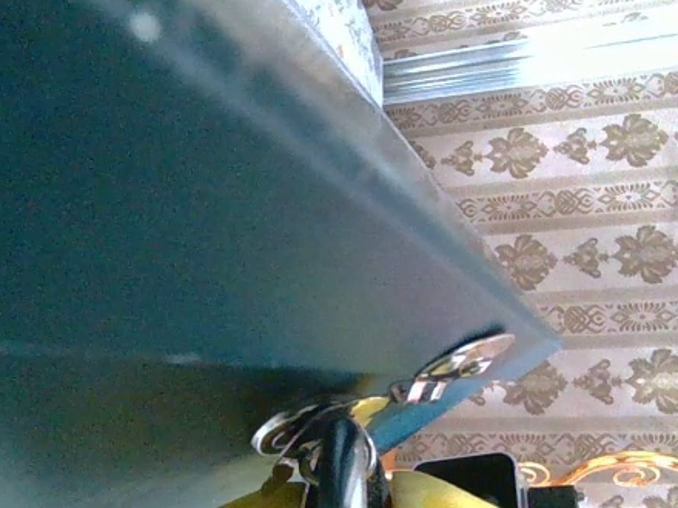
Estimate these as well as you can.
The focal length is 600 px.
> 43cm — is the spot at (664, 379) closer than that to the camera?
No
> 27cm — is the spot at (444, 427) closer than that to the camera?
No
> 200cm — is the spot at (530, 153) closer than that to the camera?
Yes
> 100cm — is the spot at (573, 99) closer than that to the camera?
Yes
